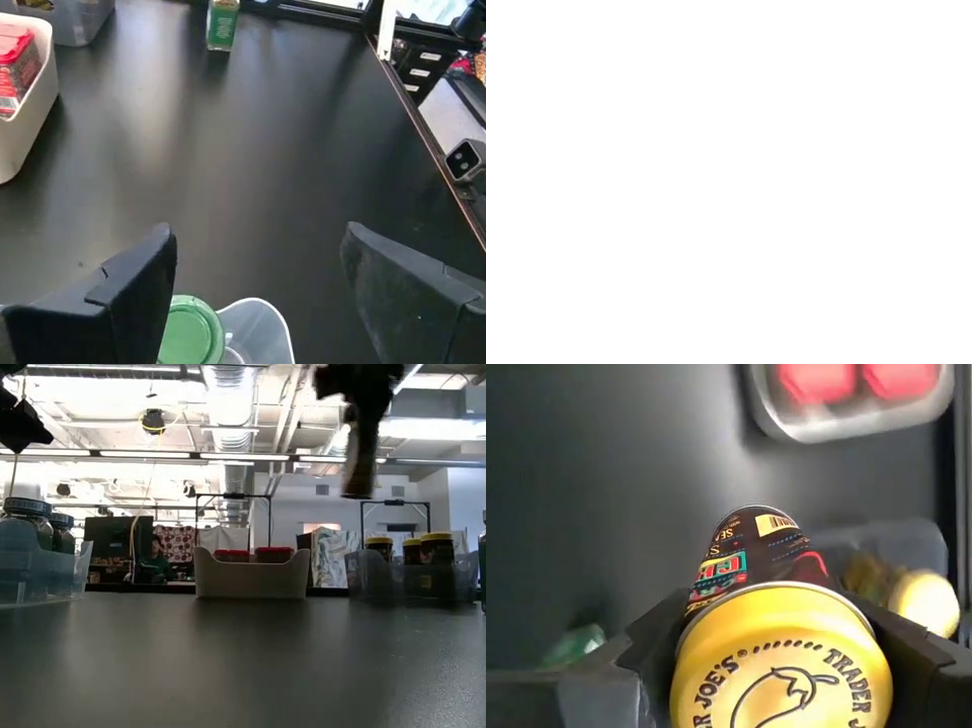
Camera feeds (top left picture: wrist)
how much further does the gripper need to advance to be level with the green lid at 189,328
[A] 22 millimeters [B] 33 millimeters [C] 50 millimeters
[B]
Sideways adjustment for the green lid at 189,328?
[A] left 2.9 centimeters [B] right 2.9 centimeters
[A]
